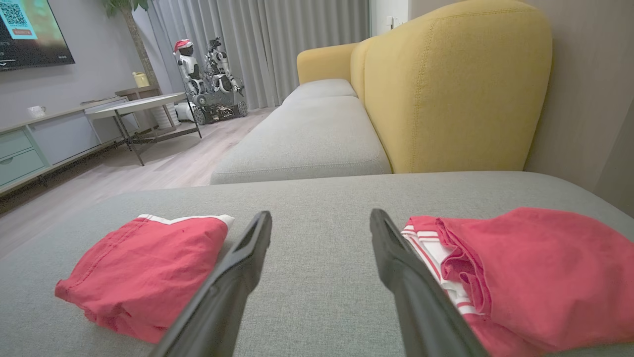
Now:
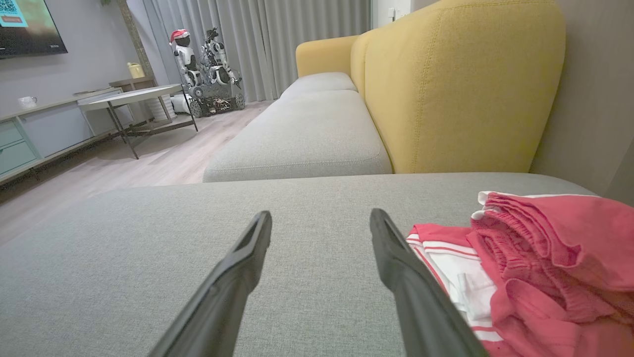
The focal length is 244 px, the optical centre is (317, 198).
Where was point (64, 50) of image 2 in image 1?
[72, 61]
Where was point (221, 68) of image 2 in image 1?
[223, 77]
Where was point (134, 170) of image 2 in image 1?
[140, 176]
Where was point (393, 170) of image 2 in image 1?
[392, 170]
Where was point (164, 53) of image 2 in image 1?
[168, 62]
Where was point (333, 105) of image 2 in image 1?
[334, 111]
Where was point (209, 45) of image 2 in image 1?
[212, 55]
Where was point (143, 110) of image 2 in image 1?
[148, 118]
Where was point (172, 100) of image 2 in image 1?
[176, 108]
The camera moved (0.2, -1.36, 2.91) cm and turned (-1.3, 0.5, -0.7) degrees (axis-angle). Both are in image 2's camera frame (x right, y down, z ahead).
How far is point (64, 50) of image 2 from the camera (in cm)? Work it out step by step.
Match in image 1: (72, 61)
Lens distortion: too large to triangulate
Depth ≈ 207.7 cm
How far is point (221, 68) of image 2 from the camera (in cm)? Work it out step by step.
Match in image 1: (223, 77)
Lens distortion: small
Without the rotation = (223, 77) rotated by (1.3, -0.5, 0.7) degrees = (221, 68)
Disparity in x = 221 − 221 = 0 px, too small to triangulate
Depth ≈ 313.0 cm
